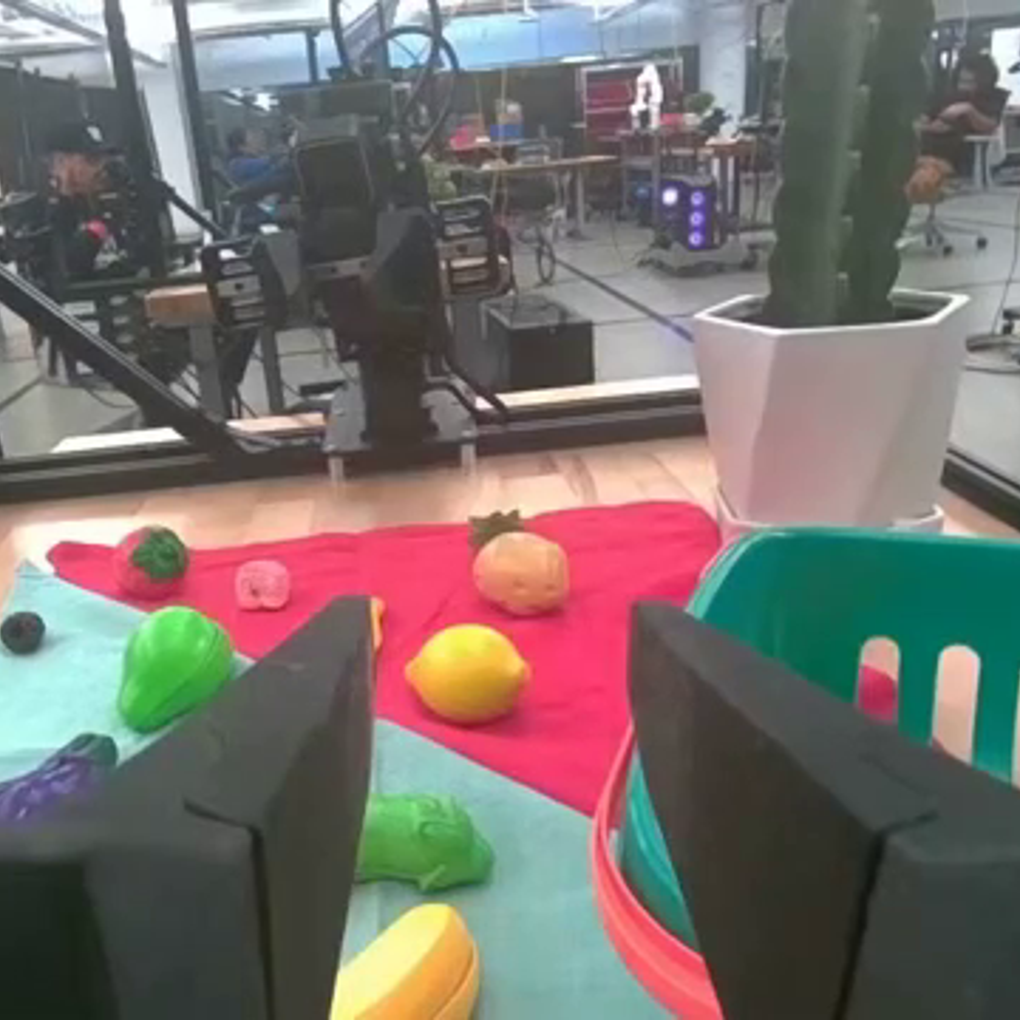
<question>Picture a shutter sliding up over the image from the bottom. Which gets covered first: the banana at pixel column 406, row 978 or the yellow lemon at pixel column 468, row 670?
(a) the banana (b) the yellow lemon</question>
<answer>a</answer>
<question>In a depth map coloured red for near and blue for far, would the yellow lemon be redder than the banana?
(a) yes (b) no</question>
<answer>b</answer>
<question>Turn the image a quarter turn counterclockwise. Which of the banana or the yellow lemon would then be further right?
(a) the banana (b) the yellow lemon</question>
<answer>a</answer>
